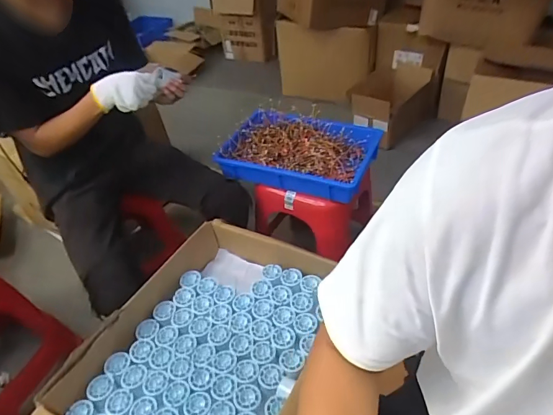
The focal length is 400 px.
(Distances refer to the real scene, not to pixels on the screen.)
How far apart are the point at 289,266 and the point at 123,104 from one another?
580 millimetres

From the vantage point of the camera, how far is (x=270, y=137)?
1271 millimetres

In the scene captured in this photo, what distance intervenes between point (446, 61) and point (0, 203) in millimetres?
2513

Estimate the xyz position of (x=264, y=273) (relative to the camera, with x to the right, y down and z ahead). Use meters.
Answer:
(-0.031, 0.178, 1.080)

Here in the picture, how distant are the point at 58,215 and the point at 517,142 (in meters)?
1.156

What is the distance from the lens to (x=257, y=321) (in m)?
0.968

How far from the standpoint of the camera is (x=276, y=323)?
3.152ft

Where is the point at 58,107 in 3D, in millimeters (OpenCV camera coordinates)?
(-537, -248, 1009)

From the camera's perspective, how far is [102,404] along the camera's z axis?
0.861 metres

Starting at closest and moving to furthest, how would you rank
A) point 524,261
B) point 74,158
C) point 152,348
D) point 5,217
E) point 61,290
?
point 524,261 < point 152,348 < point 74,158 < point 61,290 < point 5,217

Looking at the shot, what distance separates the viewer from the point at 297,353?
902 millimetres

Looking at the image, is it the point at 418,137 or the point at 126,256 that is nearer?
the point at 126,256

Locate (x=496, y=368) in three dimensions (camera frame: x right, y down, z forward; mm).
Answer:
(165, 121, 297)

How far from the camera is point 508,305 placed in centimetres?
25.4

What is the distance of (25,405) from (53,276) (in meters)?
0.763

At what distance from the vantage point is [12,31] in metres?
1.043

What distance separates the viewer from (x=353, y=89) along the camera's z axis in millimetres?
2147

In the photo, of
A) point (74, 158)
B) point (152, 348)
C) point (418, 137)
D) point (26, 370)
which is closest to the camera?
point (152, 348)

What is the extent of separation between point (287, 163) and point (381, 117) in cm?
122.5

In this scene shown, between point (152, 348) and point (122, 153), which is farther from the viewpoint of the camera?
point (122, 153)

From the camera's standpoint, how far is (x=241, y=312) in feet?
3.275

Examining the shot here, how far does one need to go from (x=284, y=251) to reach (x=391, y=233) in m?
0.734

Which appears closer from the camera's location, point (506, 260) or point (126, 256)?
point (506, 260)
